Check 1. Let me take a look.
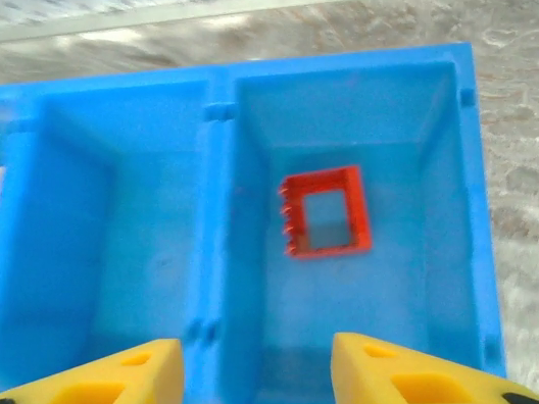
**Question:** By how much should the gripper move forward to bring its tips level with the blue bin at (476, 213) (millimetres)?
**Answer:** 114 millimetres

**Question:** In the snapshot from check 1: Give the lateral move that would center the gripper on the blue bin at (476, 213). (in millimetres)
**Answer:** 116 millimetres to the right

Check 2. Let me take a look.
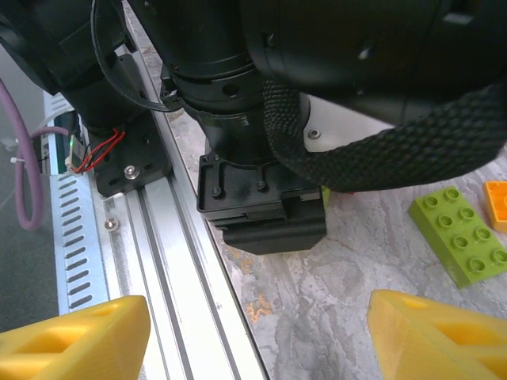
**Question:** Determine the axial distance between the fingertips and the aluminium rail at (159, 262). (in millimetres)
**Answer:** 128 millimetres

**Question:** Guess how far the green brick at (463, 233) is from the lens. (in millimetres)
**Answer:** 204 millimetres

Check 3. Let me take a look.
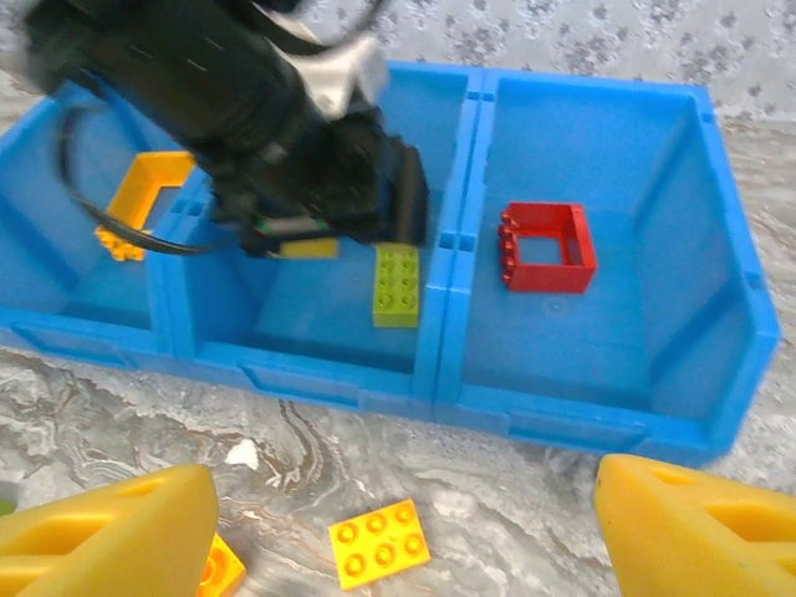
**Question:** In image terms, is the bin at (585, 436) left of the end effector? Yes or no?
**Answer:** no

